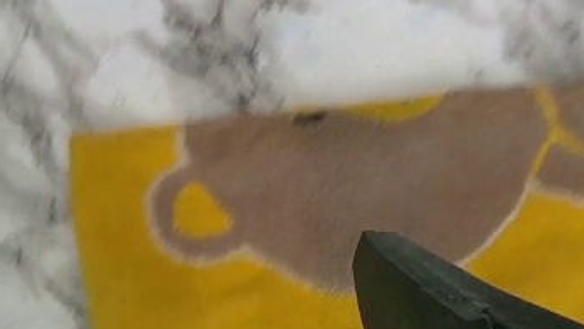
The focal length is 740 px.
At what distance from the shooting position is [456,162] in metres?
0.283

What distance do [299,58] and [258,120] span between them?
39 mm

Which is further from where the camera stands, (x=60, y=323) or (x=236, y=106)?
(x=236, y=106)

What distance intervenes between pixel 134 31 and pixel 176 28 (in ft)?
0.054

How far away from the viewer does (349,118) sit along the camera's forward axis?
0.268 m

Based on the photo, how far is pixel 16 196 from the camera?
0.256 m

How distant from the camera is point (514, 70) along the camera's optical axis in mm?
317

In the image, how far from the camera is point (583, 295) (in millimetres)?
297

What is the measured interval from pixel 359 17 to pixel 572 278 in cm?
12.8

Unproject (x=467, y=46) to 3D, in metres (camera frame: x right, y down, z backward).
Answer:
(0.069, -0.048, -0.312)

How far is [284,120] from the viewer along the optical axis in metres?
0.266

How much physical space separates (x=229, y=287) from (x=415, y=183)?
78 mm

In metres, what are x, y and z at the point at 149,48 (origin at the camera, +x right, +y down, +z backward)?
(-0.054, -0.044, -0.274)

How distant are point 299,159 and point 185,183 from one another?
4.1cm

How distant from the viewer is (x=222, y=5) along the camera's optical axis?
0.930 feet

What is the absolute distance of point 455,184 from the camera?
285 millimetres

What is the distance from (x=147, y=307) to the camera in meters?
0.250

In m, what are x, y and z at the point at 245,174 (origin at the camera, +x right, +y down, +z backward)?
(-0.017, 0.004, -0.261)

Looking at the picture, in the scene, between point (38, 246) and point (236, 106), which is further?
point (236, 106)

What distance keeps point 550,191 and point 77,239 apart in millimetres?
178
